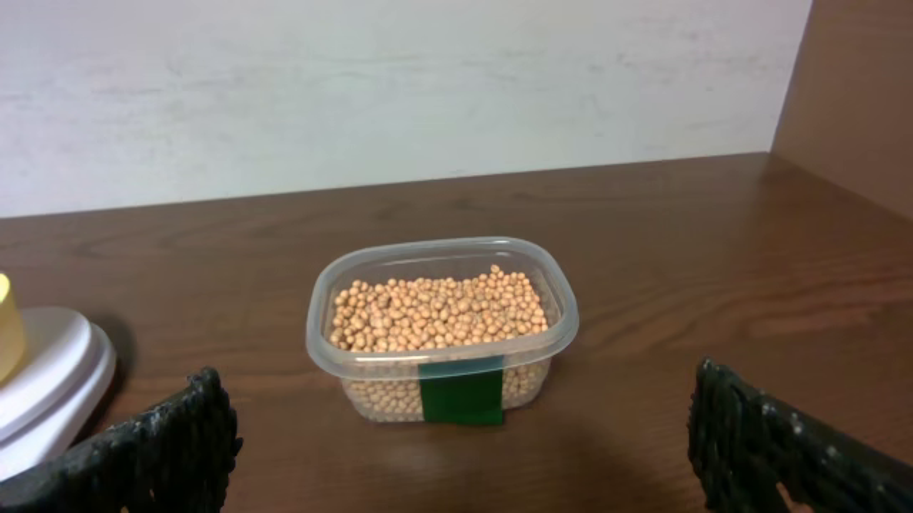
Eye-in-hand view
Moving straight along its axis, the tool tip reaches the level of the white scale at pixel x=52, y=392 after 14.7 cm.
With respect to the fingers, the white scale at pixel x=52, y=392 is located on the left.
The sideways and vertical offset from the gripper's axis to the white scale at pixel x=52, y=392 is 24.7 cm left and 12.4 cm down.
